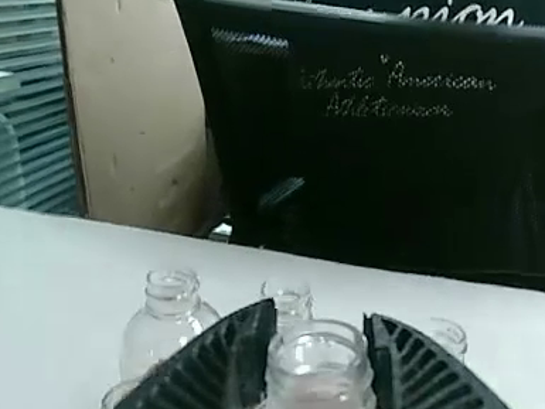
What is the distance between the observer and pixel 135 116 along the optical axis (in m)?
1.30

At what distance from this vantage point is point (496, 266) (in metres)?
0.65

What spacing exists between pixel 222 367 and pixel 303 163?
553mm

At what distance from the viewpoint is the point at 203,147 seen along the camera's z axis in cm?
155.0

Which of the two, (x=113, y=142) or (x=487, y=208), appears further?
(x=113, y=142)

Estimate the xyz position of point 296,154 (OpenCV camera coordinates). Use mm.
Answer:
(25, -51, 658)

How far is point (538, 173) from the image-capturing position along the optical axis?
57.3 cm

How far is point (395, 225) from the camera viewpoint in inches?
26.02

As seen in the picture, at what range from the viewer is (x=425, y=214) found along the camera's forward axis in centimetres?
63.8

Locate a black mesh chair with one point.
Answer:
(453, 149)

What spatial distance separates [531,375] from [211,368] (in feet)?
1.04

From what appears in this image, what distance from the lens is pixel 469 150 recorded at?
57.5cm

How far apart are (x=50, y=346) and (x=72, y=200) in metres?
0.89

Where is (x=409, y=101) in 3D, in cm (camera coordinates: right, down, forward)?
(12.1, -9.2, 55.7)

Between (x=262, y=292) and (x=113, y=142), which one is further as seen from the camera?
(x=113, y=142)

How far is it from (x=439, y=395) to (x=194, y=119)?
1426 millimetres

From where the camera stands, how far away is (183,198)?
150.8 cm

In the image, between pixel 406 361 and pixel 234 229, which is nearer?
pixel 406 361
